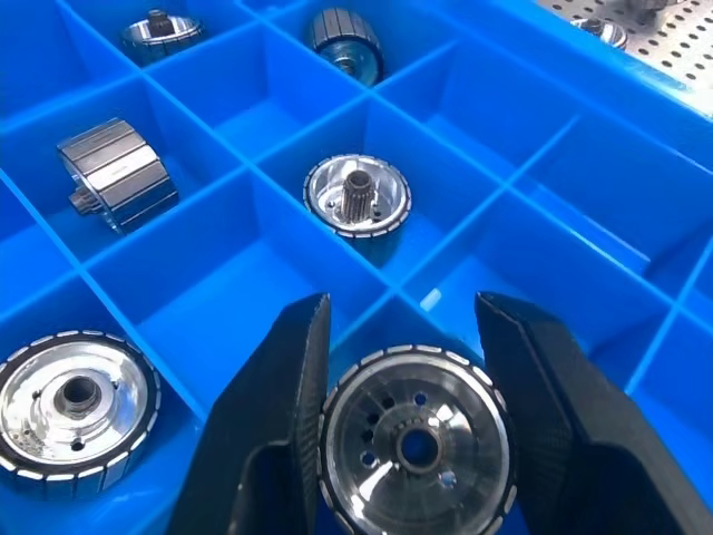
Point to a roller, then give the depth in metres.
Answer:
(419, 436), 0.076 metres

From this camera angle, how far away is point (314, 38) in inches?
6.83

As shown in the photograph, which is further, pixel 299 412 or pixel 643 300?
pixel 643 300

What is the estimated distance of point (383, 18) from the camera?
0.186 metres

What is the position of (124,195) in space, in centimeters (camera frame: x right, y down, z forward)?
(-7.1, -2.4, 13.2)

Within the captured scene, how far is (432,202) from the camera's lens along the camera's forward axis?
0.516 ft

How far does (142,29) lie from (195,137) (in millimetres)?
72

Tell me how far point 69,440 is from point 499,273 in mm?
133

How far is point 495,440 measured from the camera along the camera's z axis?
0.074 meters

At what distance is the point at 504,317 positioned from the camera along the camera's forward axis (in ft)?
0.271

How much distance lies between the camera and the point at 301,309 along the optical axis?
8.8 centimetres

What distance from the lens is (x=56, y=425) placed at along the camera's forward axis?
3.79 inches

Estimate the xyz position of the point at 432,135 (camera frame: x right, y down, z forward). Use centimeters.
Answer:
(2.5, -4.5, 14.2)

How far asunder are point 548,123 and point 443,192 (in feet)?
0.171

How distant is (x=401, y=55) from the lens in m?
0.189

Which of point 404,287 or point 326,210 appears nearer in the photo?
point 404,287

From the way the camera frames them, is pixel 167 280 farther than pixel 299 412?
Yes

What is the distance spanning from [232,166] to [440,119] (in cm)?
10.0
